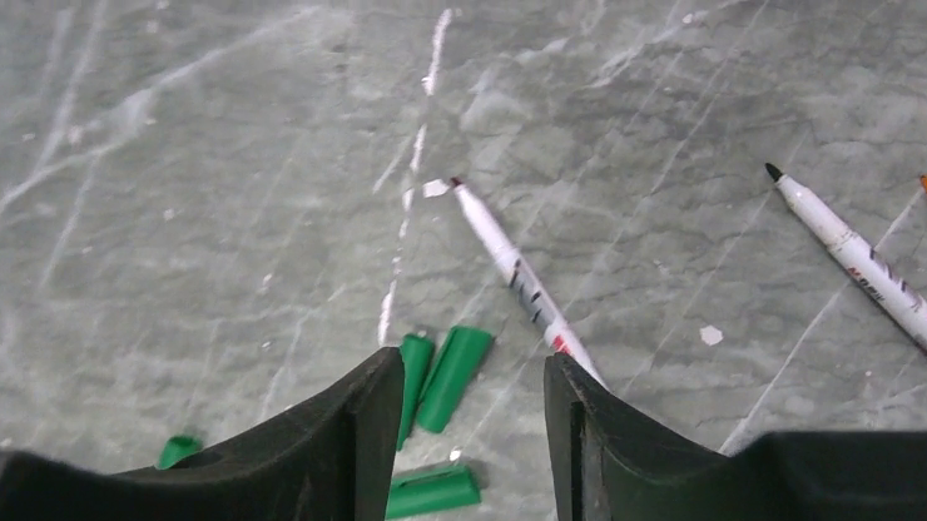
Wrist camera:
[request] Of the white pen at (903, 303) and the green cap at (467, 341), which is nearer to your fingertips?
[reply] The green cap
